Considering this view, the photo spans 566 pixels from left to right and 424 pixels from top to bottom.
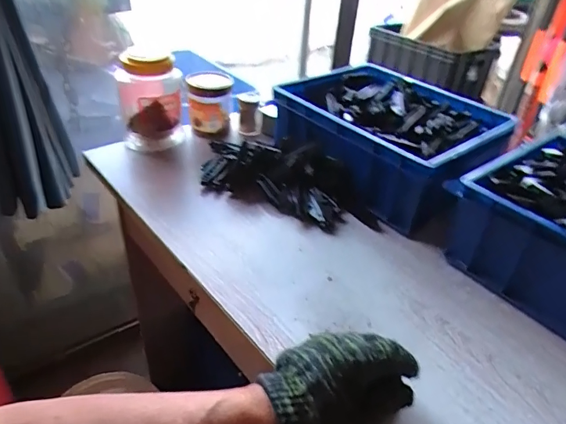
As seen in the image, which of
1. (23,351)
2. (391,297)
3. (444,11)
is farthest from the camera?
(444,11)

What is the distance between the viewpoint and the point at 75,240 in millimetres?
1319

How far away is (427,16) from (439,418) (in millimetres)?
2435

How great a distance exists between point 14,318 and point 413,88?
1.208 metres

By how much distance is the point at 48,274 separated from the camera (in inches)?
50.51

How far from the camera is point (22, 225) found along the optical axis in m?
1.174

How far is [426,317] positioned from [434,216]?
0.205 metres

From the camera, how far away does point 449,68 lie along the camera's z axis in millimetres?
2286

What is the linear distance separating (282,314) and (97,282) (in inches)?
38.39

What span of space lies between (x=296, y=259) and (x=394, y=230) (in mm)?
171

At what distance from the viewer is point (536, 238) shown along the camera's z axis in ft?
1.585

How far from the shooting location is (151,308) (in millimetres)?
1313

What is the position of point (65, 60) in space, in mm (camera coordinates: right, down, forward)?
(-433, -302, 853)

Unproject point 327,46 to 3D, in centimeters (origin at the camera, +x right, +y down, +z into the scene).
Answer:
(15.1, -56.0, 145.3)

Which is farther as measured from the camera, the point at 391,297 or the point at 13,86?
the point at 13,86

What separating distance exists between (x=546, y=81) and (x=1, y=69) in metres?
1.866

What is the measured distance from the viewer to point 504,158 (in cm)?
60.2

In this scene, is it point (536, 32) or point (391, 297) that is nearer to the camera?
point (391, 297)

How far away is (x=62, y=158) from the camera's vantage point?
0.743 m

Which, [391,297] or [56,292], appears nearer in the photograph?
[391,297]

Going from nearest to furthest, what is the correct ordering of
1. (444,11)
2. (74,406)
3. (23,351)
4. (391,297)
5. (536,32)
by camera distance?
(74,406)
(391,297)
(23,351)
(536,32)
(444,11)

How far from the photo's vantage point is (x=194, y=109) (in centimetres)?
79.1

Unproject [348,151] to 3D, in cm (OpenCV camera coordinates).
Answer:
(10.3, -9.4, 66.8)
